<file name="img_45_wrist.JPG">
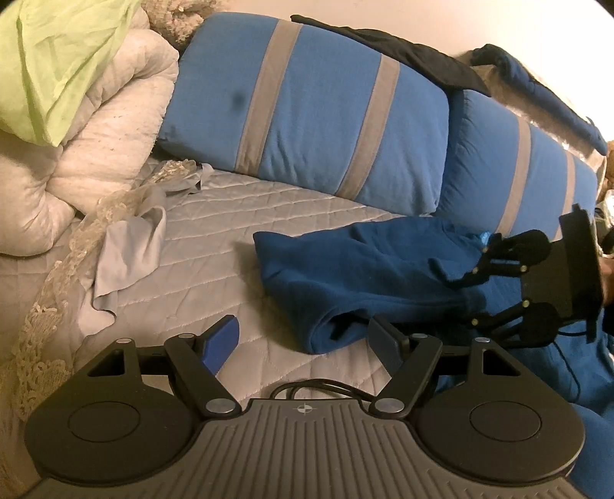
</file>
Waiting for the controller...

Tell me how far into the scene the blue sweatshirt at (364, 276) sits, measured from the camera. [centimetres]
28.1
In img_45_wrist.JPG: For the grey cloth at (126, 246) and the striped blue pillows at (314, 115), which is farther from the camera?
striped blue pillows
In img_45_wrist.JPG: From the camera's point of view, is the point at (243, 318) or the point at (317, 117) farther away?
point at (317, 117)
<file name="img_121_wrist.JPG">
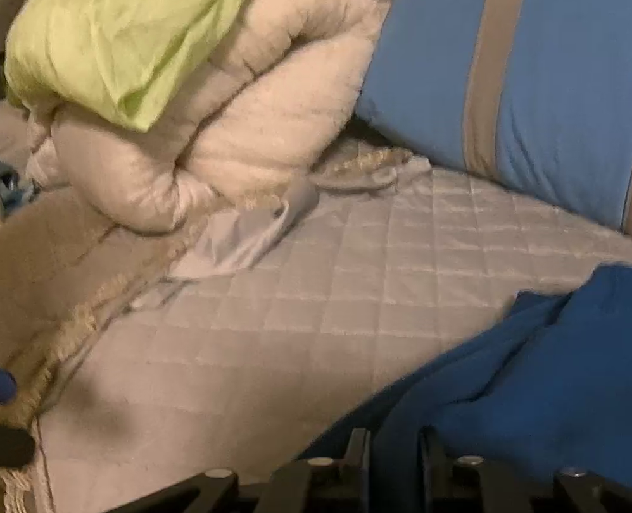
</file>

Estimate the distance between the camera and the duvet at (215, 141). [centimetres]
52.4
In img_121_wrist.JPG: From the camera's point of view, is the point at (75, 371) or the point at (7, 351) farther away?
point at (7, 351)
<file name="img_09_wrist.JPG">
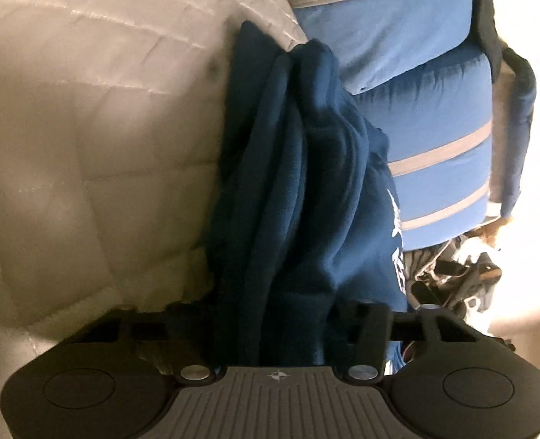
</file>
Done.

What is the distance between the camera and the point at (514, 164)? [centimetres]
54.9
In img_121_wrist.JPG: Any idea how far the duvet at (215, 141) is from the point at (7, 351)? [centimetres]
32.5
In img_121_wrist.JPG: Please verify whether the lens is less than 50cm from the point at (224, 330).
yes
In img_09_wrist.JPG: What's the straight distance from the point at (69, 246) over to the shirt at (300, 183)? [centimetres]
9.8
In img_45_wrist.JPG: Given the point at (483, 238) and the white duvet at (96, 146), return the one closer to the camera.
white duvet at (96, 146)
